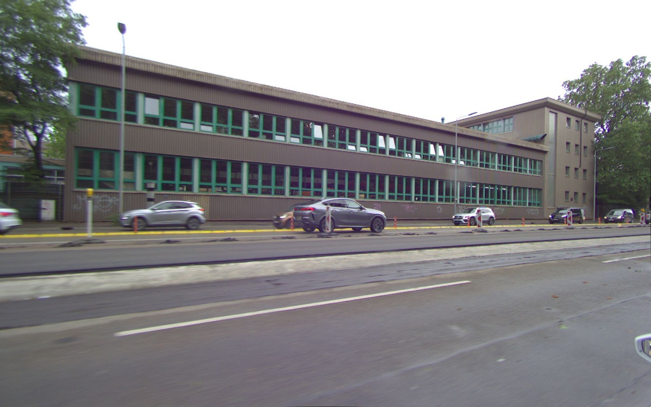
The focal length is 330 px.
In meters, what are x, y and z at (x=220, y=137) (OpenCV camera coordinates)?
(-8.08, -4.90, 25.04)

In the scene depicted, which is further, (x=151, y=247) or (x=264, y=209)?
(x=264, y=209)

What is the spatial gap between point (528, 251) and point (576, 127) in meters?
56.0

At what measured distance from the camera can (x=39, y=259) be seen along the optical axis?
21.5 feet

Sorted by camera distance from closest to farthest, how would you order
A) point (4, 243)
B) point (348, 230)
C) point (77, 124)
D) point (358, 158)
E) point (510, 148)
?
point (4, 243) → point (348, 230) → point (77, 124) → point (358, 158) → point (510, 148)

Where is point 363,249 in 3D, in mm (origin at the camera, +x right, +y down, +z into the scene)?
(1072, 1254, 10059)

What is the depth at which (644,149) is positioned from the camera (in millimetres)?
51834

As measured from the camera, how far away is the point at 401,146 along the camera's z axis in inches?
1458

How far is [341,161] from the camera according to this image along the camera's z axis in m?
30.6

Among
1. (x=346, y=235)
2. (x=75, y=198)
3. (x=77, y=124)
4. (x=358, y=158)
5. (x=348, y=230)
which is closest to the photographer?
(x=346, y=235)

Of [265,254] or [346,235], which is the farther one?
[346,235]

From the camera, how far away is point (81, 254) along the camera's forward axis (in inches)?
284

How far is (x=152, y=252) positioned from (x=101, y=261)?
111 cm

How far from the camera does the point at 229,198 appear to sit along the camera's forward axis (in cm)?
2546

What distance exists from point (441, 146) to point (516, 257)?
114ft

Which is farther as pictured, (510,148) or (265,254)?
(510,148)

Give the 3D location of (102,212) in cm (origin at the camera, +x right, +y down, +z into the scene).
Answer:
(-1443, 42, 2138)

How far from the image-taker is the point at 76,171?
20.8 metres

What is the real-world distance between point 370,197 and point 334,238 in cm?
2154

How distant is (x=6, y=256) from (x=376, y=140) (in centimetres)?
2936

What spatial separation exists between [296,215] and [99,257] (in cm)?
829

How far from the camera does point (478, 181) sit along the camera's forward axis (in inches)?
1622

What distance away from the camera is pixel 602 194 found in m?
55.0
